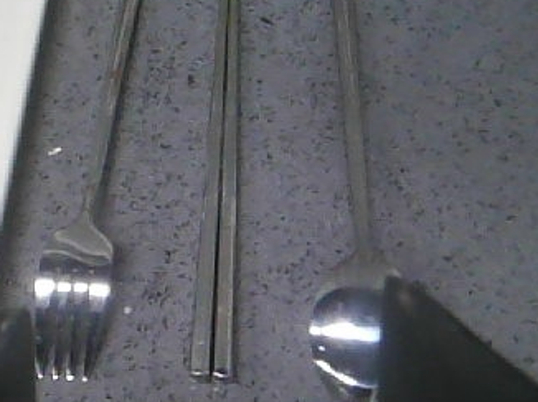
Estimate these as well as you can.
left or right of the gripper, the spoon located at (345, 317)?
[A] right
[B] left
[A]
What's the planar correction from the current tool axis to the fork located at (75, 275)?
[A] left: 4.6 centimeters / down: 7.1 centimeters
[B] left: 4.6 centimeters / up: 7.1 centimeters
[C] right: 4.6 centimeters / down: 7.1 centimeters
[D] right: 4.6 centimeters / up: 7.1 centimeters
[A]
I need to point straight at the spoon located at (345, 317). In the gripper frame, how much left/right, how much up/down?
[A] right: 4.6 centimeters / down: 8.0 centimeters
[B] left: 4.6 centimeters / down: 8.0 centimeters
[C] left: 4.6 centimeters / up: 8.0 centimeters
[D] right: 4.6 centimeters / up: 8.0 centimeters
[A]
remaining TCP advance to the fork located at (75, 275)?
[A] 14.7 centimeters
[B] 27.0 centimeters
[A]
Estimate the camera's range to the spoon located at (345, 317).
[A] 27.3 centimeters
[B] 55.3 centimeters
[A]
